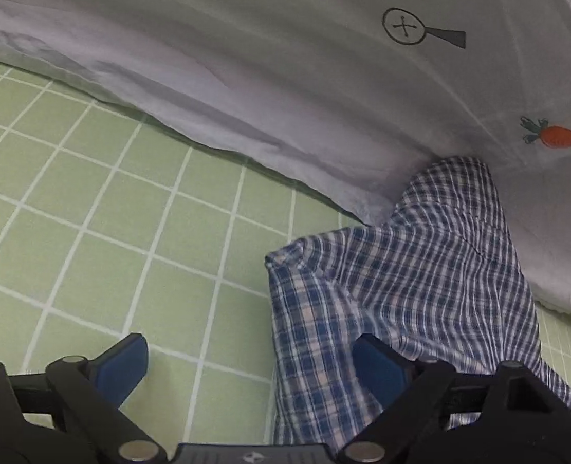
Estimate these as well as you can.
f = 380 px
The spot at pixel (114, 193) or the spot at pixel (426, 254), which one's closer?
The spot at pixel (114, 193) is the nearer one.
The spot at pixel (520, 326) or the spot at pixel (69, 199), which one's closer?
The spot at pixel (69, 199) is the nearer one.
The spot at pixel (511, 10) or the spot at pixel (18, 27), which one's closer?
The spot at pixel (511, 10) is the nearer one.
